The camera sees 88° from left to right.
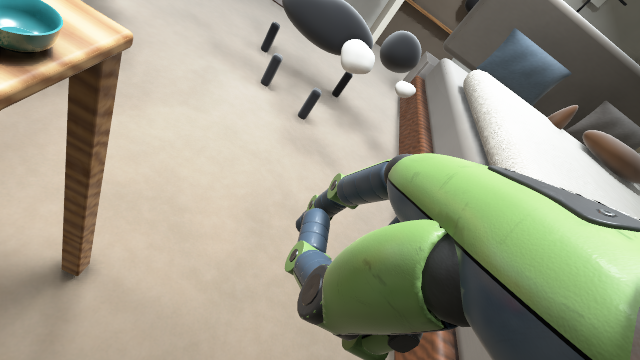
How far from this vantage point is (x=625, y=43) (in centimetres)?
351.4

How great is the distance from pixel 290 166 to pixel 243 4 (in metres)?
1.732

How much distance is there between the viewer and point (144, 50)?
171.2 cm

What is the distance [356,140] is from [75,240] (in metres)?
1.717

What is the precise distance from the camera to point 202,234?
122.9 cm

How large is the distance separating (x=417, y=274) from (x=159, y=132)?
1.543 m

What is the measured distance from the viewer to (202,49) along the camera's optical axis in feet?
6.524

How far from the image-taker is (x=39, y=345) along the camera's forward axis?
817mm

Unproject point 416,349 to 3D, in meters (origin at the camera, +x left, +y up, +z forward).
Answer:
(-0.354, -0.621, 1.212)

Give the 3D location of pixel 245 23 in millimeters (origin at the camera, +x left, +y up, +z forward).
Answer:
(562, 1181, 2498)

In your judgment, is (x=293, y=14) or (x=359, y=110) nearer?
(x=293, y=14)

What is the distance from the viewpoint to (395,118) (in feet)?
9.267

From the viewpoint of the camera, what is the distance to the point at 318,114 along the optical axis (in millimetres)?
2208

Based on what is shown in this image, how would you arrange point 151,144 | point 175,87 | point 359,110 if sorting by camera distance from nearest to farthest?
1. point 151,144
2. point 175,87
3. point 359,110

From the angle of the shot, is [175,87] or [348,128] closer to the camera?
[175,87]

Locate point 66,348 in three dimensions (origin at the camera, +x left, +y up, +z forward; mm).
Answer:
(643, -427, 839)

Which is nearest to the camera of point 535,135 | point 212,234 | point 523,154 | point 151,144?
point 212,234

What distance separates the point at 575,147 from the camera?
2208 millimetres

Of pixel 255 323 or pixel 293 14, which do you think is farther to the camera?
pixel 293 14

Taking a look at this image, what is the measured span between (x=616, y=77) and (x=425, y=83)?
1.505m

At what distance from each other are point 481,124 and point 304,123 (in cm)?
101.5

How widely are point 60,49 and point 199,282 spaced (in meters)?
0.867

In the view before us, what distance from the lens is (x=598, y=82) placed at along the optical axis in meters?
2.739
